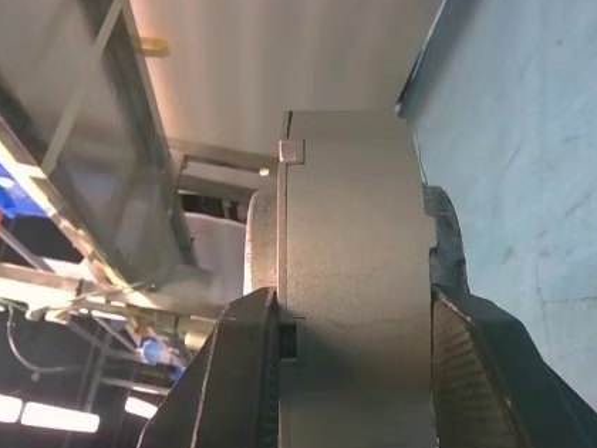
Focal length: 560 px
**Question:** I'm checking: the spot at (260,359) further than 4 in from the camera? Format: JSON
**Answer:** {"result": false}

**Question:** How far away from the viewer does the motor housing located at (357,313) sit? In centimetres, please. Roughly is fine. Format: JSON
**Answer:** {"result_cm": 9}

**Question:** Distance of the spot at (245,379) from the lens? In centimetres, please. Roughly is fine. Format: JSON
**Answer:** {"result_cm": 7}

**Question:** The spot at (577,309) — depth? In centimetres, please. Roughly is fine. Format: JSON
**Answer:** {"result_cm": 25}

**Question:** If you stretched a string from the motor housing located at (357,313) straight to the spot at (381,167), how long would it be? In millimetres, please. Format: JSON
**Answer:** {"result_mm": 28}

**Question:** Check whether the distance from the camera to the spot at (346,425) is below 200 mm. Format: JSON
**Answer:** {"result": true}

